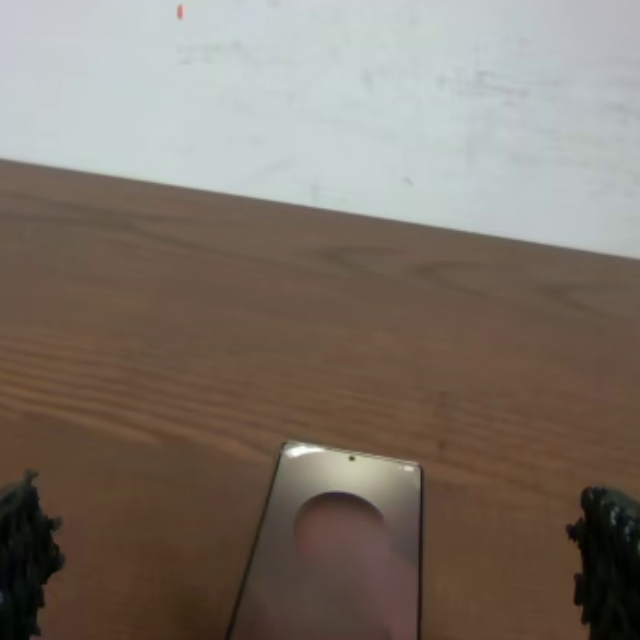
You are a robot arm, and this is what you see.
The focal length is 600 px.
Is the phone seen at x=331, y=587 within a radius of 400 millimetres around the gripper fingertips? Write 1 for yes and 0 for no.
1
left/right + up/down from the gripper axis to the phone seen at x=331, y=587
right: 2 millimetres, then down: 155 millimetres
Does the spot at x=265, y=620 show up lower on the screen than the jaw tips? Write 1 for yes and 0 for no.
1
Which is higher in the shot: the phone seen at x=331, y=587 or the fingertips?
the fingertips
